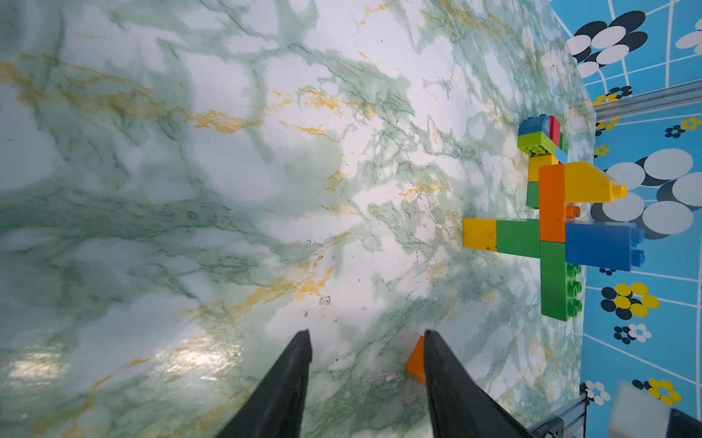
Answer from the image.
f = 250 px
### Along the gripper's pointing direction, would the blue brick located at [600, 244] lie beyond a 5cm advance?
Yes

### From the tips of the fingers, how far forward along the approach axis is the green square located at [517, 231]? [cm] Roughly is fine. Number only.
14

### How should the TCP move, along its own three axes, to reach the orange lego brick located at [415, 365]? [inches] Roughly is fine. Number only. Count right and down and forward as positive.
[2, 6, 3]

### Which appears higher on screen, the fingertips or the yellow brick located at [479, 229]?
The yellow brick located at [479, 229]

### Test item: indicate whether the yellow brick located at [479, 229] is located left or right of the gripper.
right

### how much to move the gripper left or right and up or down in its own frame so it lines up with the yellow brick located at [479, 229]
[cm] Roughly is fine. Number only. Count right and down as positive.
[13, 5]

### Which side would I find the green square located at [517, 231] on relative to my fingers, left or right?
right

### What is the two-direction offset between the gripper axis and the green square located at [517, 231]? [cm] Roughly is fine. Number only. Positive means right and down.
[15, 4]

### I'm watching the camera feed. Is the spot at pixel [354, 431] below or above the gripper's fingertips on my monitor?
Below

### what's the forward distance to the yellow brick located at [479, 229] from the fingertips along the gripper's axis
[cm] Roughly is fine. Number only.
17

